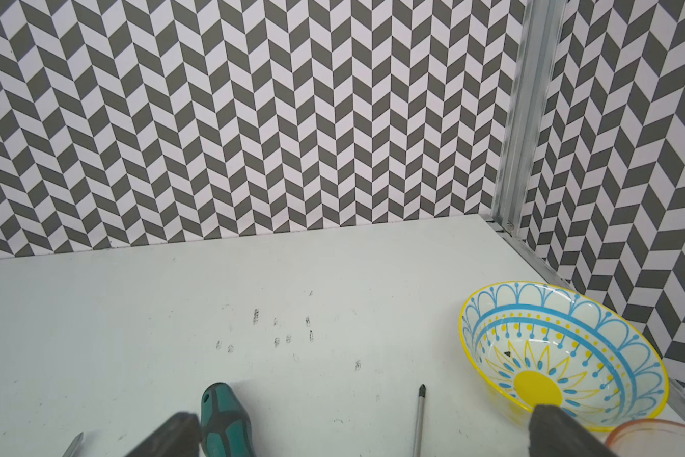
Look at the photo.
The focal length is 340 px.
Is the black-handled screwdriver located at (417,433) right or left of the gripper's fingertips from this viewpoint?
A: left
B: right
B
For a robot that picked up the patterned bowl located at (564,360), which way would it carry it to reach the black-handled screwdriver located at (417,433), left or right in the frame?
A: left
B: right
A
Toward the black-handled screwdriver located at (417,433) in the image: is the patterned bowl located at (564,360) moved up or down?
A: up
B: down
B
